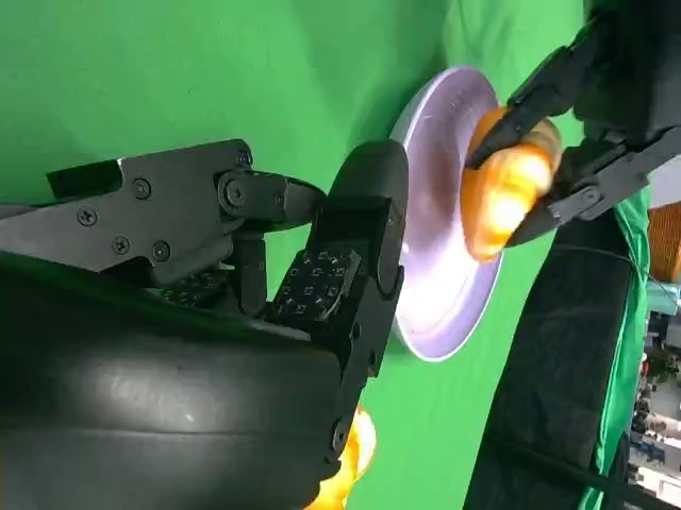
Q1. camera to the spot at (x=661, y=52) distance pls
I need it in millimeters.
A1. 168 mm

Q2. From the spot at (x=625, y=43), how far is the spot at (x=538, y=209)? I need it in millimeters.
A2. 81 mm

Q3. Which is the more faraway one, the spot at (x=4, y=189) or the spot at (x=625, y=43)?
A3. The spot at (x=625, y=43)

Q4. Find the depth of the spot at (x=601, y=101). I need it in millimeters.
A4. 201 mm

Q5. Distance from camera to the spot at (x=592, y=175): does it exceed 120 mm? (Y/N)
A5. Y

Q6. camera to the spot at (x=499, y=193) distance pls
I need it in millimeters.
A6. 212 mm

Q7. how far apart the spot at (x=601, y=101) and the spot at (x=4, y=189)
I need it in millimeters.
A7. 241 mm

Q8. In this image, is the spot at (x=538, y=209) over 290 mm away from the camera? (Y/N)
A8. N

